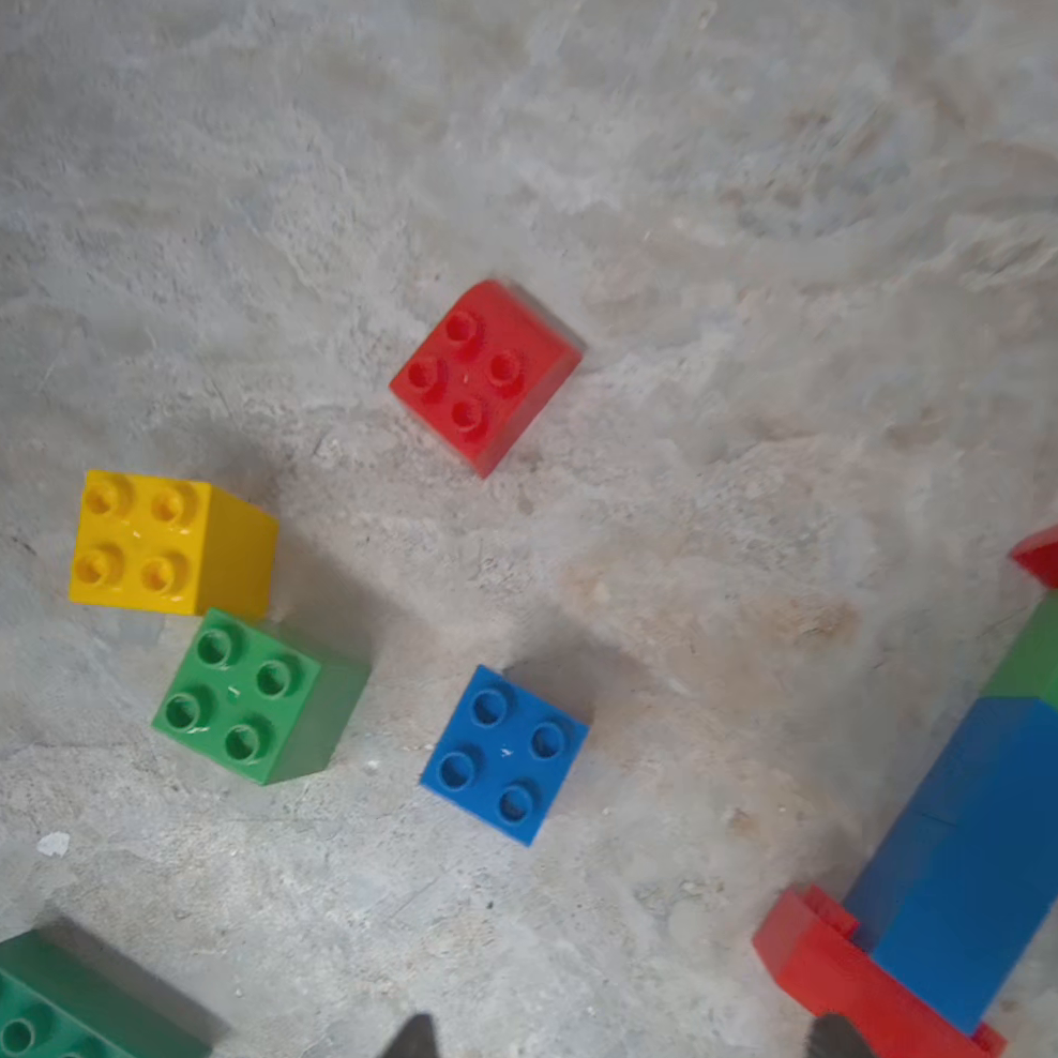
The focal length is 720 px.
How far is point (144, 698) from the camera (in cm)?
21.6
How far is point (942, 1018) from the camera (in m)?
0.19
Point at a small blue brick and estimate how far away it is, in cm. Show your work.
Pixel: (510, 745)
Opposite edges: (449, 725), (560, 787)
Size in pixels = sqrt((560 - 449)**2 + (787 - 725)**2) = 127 px
Physical size ~ 3.1 cm
Distance from the camera = focal length * physical size / size in pixels = 720 * 3.1 / 127 = 17.6 cm
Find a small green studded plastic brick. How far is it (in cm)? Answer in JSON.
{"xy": [53, 1054], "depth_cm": 19.1}
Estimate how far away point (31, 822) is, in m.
0.21
